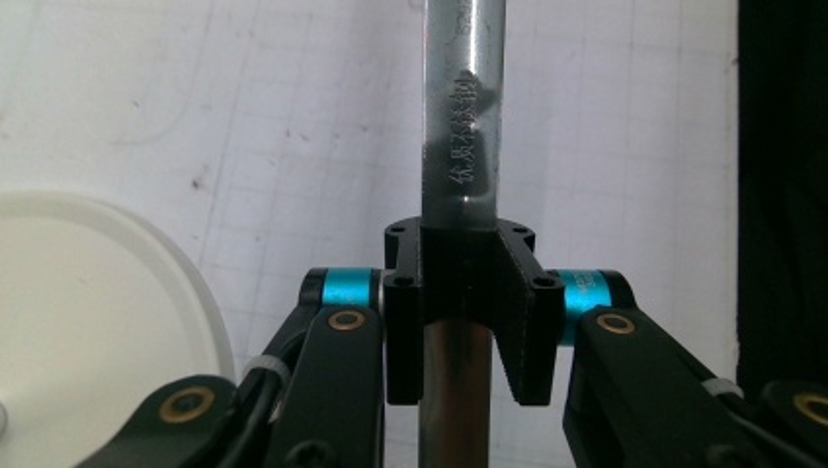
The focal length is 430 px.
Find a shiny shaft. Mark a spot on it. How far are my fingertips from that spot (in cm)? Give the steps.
Where the fingertips would meet: pixel (450, 261), depth ≈ 11.4 cm
Shiny shaft: pixel (463, 22), depth ≈ 9.4 cm
Forward = object depth - fingertip depth = 9.4 - 11.4 = -2.0 cm
Right of the fingertips ≈ 0.2 cm
Down from the fingertips ≈ -5.5 cm
Distance = √(forward² + right² + down²) = √((-2.0)² + 0.2² + (-5.5)²) = 5.9 cm
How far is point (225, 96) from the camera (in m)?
0.218
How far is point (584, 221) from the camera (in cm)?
19.6
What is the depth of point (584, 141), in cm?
20.1
